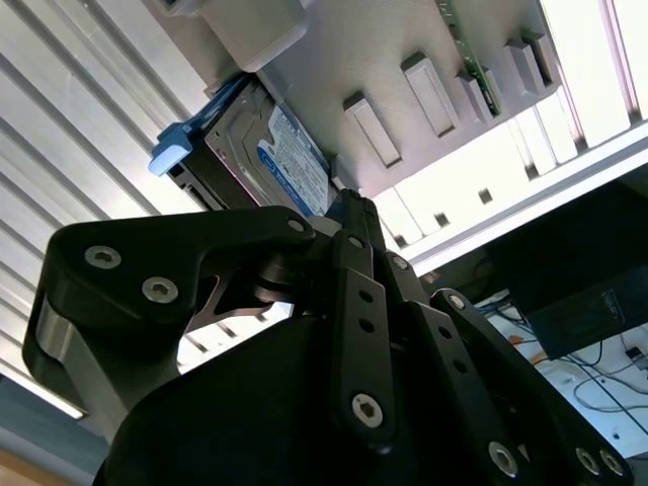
Please determine whether the upright disk at pixel (268, 153) is closer to the camera than the spot at pixel (455, 115). (Y/N) Y
Estimate the camera's range to the spot at pixel (465, 25). [cm] 25.7
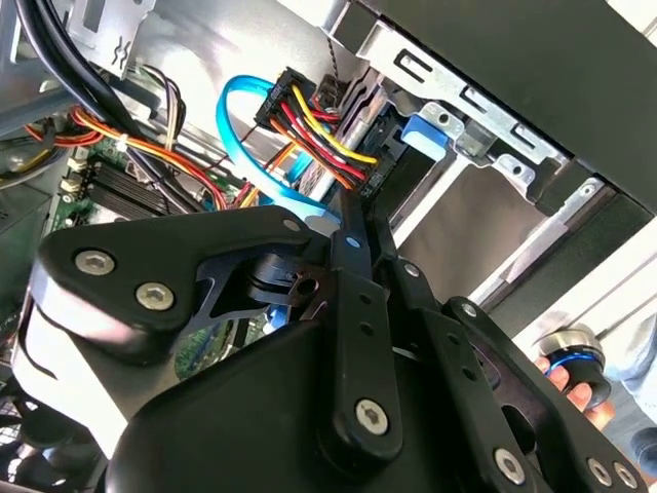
Please determine whether the spot at pixel (563, 158) is closer to the camera than the spot at pixel (638, 344). (Y/N) Y
Estimate the camera's range to the spot at pixel (422, 456). [cm] 7.0
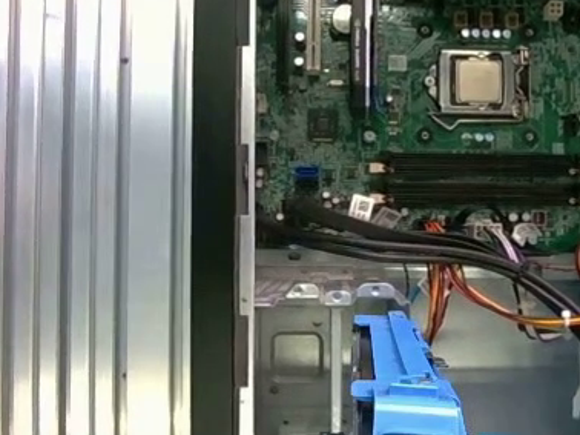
Please determine whether the spot at pixel (272, 252) is closer to the camera than the blue carrier at pixel (404, 418). (Y/N) N
Estimate the camera's range to the spot at pixel (3, 186). [cm] 45.9
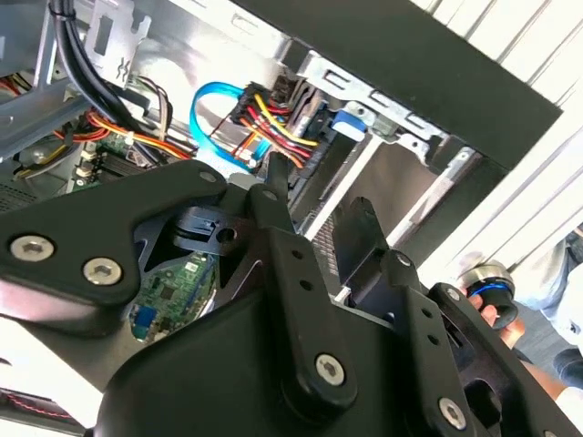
Please determine whether the blue carrier at pixel (346, 123) is closer to the camera than the spot at pixel (84, 299). (Y/N) N
Estimate the camera's range to the spot at pixel (98, 403). [cm] 6.0
